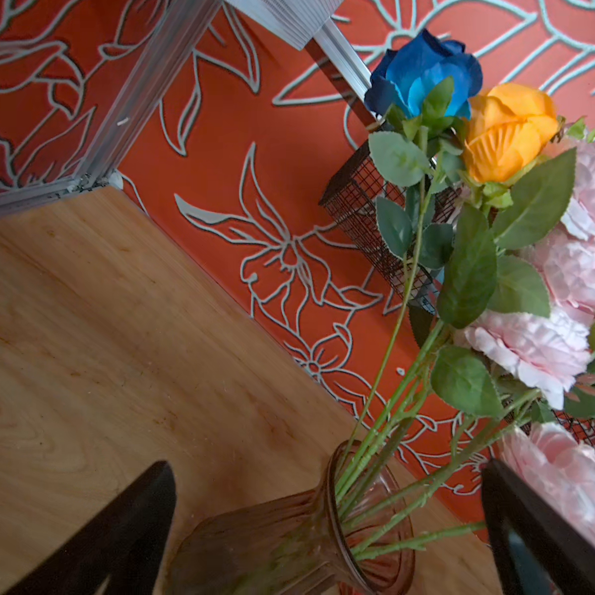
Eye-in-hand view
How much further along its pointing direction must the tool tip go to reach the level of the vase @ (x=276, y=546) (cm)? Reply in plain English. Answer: 8.7 cm in the pointing direction.
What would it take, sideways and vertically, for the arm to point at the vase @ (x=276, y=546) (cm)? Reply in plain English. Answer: Approximately 3.7 cm left and 20.0 cm down.
